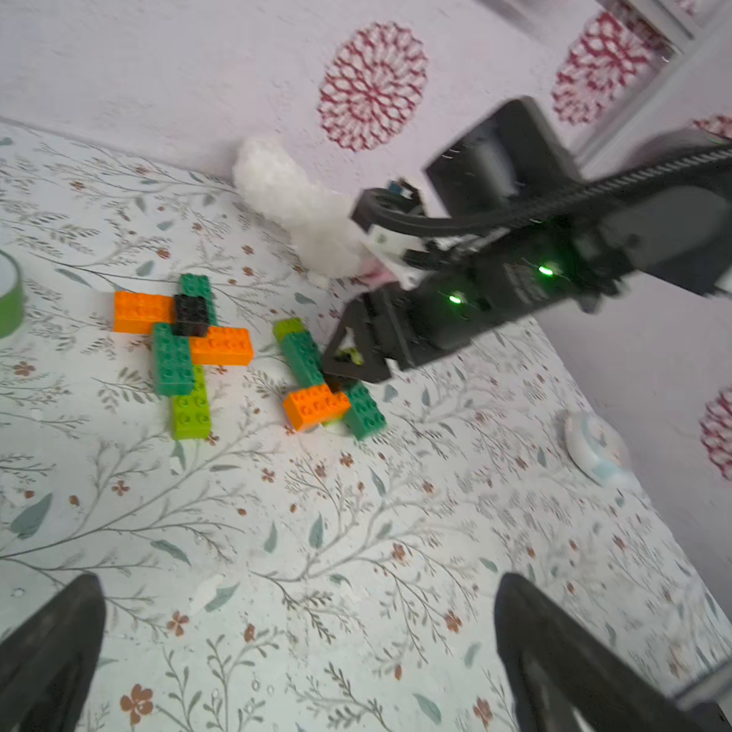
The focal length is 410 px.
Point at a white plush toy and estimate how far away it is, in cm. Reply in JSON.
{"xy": [294, 202], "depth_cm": 48.4}
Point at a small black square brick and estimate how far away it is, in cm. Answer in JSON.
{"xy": [189, 324], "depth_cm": 37.8}
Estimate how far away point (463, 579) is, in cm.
41.2
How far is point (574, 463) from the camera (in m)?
0.596
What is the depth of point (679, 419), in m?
0.666
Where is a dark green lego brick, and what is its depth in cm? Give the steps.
Location: (172, 372)
Endpoints: (172, 333), (173, 395)
Apparent span = √((173 − 172)² + (395 − 333)²) = 62 px
Actual span ≈ 5.5 cm
Distance = focal length × actual span ÷ apparent span = 410 × 5.5 ÷ 62 = 36.4 cm
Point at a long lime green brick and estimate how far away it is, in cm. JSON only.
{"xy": [189, 407], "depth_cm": 36.9}
